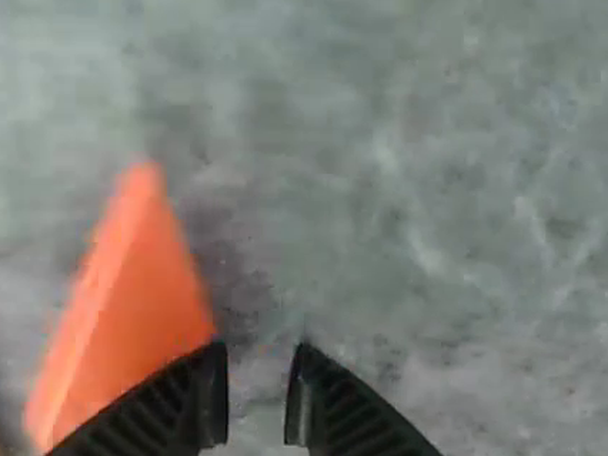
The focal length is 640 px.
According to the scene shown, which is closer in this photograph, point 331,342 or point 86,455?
point 86,455

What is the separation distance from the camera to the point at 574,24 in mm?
105

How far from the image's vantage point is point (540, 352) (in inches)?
4.71

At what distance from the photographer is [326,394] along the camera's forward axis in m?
0.108

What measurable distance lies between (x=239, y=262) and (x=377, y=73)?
0.040 metres

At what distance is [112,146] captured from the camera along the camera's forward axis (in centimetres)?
11.0

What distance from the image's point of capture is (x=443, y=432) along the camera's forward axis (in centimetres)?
12.5

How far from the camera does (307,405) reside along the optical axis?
0.362 ft

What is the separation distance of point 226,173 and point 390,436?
0.051m

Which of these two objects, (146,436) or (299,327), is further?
(299,327)

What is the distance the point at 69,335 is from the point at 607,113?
0.326 ft

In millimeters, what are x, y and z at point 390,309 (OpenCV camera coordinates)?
(16, 15, 118)

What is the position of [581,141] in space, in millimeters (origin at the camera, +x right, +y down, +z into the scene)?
(45, -14, 109)

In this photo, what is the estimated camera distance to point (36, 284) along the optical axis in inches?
4.61

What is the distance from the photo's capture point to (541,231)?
0.372ft

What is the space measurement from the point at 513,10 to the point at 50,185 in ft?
0.268

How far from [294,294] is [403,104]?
38 millimetres

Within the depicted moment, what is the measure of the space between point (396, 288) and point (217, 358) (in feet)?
0.114

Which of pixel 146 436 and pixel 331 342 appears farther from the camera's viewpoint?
pixel 331 342

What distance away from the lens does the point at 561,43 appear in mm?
106

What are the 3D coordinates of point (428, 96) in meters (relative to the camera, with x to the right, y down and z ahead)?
(0.020, -0.021, 0.108)
